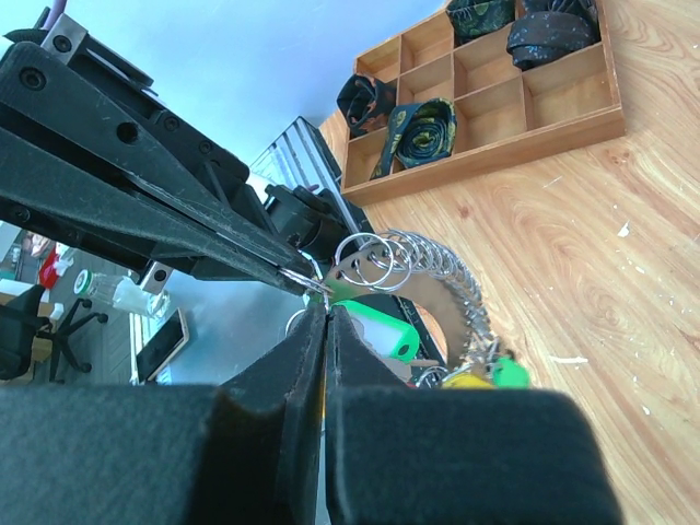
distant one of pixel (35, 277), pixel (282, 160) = pixel (35, 277)
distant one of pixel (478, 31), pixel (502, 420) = pixel (478, 31)
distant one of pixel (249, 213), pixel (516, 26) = pixel (516, 26)
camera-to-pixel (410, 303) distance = 536 mm
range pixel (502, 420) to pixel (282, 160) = 811 mm
